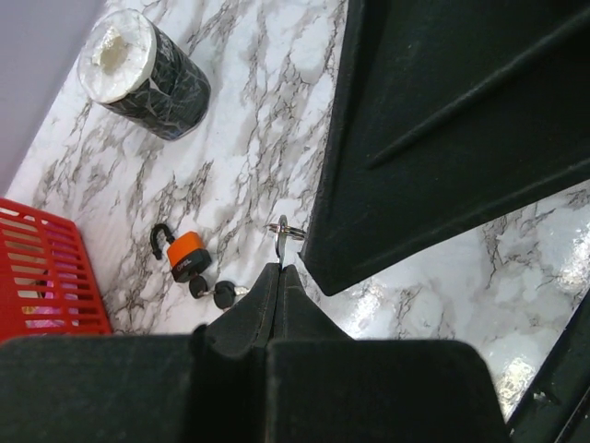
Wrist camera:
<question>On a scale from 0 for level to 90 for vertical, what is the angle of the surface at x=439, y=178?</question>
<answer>29°</answer>
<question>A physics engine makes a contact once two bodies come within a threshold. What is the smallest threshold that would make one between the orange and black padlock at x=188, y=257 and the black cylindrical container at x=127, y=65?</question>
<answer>4 in</answer>
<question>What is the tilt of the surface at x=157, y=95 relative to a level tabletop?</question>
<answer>89°</answer>
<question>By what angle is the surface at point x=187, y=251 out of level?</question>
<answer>14°</answer>
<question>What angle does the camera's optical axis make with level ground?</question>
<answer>66°</answer>
